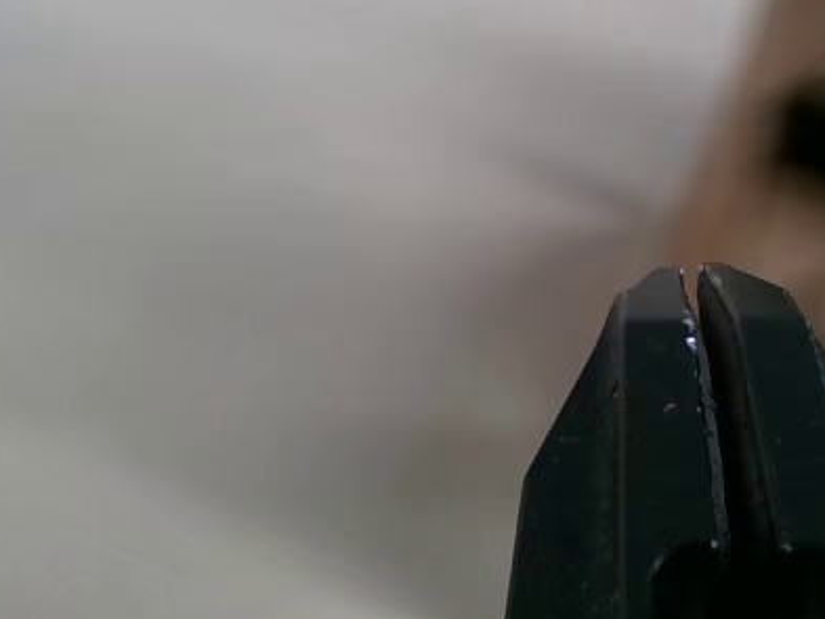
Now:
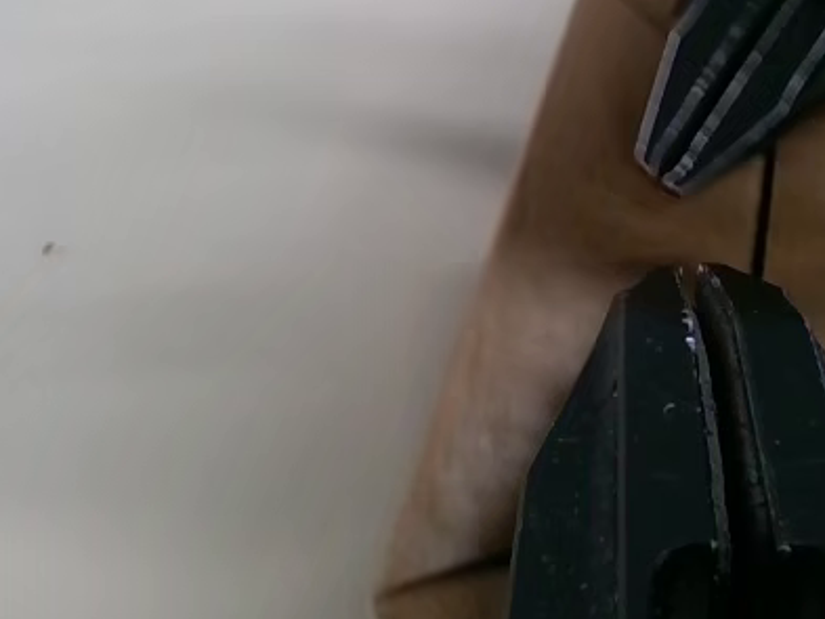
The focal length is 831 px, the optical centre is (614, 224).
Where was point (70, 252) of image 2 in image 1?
[303, 139]
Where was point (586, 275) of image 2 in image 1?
out of view
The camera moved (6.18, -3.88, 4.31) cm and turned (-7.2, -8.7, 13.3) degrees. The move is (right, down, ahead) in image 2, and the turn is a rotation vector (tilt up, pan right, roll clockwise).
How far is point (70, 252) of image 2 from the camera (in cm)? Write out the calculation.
Match in image 1: (303, 139)
Lens distortion: too large to triangulate
Depth by eye ≈ 17.2 cm
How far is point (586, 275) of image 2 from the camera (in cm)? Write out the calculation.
Match in image 1: out of view, so can't triangulate
Depth by eye ≈ 10.2 cm
